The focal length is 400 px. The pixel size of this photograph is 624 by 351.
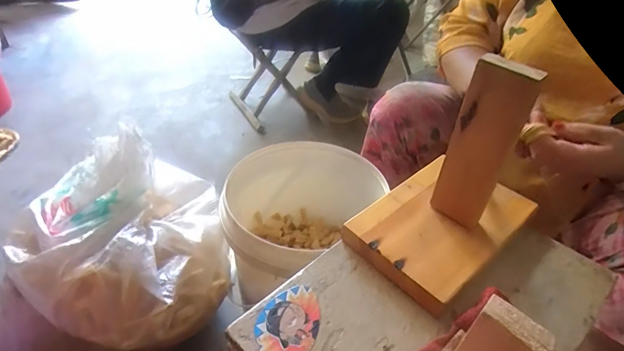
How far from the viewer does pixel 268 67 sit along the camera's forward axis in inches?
62.55

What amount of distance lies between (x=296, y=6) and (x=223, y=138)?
1.630 ft

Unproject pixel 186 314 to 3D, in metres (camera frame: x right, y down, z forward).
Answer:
(-0.187, 0.206, 0.594)

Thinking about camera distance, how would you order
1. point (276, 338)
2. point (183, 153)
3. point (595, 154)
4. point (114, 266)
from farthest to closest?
1. point (183, 153)
2. point (114, 266)
3. point (595, 154)
4. point (276, 338)

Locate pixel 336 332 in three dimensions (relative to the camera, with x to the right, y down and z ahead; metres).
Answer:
(0.024, 0.150, 0.385)

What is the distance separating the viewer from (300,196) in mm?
855

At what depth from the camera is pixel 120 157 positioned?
0.649 m

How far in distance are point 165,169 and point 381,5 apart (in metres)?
0.943

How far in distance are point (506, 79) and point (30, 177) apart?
146.5 centimetres

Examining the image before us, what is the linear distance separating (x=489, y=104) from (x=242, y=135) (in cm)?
108.7

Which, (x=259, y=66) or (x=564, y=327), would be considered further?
(x=259, y=66)

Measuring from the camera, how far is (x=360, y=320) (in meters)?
0.394

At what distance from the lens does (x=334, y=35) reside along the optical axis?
137.9 centimetres

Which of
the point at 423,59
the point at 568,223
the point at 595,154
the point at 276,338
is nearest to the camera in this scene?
the point at 276,338

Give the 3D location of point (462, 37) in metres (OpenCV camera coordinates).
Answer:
(0.271, -0.249, 0.722)

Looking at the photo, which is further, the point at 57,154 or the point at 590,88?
the point at 57,154

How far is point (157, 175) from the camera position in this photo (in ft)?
2.418

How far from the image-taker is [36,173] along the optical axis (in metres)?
1.338

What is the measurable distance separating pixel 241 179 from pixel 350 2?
857 mm

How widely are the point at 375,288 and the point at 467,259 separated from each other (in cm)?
10.1

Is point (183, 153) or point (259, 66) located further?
point (259, 66)

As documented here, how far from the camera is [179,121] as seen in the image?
146.0 cm

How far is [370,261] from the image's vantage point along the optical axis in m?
0.436
